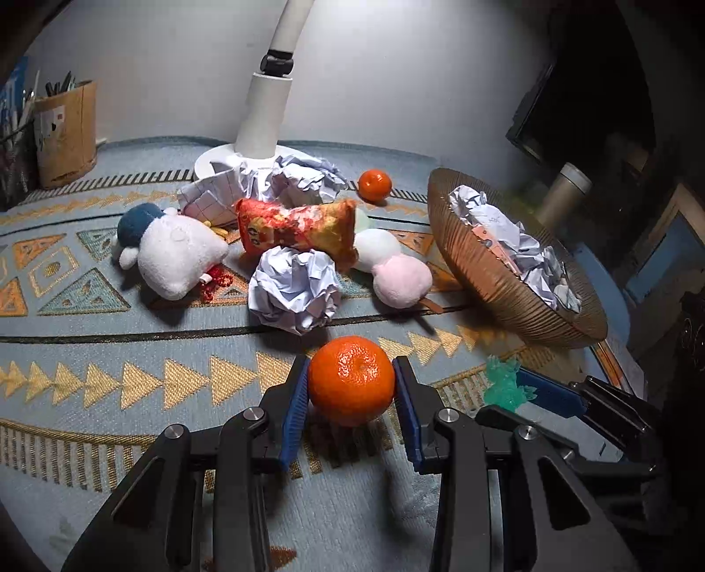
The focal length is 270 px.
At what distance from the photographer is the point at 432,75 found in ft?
1.013

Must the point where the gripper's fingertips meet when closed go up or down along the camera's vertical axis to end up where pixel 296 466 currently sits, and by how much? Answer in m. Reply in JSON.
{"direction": "down", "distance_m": 0.049}

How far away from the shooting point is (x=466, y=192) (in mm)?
275

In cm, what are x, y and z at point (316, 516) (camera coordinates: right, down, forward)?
(-1.6, 10.5, 9.5)

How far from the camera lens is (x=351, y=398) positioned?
0.319 ft

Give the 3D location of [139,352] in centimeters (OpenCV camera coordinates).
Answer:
(-11.8, 3.3, 11.6)

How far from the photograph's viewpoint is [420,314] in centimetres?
21.2

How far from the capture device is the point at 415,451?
0.222 ft

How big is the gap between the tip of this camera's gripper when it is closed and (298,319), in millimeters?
35

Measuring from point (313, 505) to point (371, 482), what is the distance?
0.109 ft

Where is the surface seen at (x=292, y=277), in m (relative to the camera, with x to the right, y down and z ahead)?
(-0.029, -0.009, 0.137)

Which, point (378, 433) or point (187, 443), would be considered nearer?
point (187, 443)

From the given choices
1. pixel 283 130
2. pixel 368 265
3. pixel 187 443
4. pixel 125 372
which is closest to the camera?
pixel 187 443

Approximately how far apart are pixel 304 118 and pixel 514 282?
1.114ft

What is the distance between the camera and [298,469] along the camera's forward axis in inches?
4.33

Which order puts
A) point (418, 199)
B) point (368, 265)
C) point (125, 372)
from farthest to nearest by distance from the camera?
point (418, 199) → point (368, 265) → point (125, 372)

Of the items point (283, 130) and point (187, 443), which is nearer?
point (187, 443)

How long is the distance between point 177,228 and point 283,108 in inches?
8.04

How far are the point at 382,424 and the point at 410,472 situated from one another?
0.034 meters

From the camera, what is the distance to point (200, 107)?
0.829 feet

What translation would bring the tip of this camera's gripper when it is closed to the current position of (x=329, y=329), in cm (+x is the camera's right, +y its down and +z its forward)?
(-1.3, -1.2, 4.4)

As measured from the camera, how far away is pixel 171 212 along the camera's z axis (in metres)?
0.155

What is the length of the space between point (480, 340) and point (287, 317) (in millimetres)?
170

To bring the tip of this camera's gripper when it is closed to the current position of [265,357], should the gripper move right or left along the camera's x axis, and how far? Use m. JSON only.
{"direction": "left", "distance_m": 0.048}

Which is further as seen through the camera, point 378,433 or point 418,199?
point 418,199

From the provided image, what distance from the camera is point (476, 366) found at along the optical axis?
0.637 feet

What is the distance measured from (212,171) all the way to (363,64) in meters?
0.257
